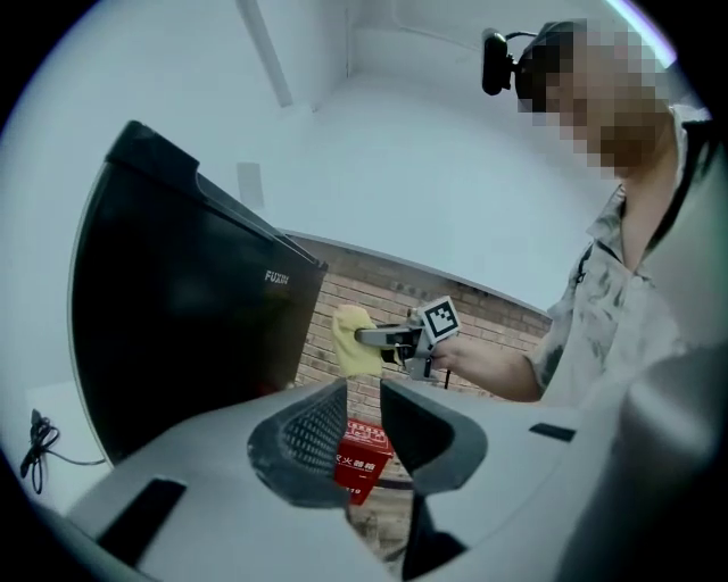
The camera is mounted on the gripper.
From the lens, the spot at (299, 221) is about 30.8 inches away.
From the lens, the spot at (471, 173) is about 28.8 inches away.
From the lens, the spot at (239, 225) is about 5.8 inches away.
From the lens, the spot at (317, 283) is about 16.3 inches away.
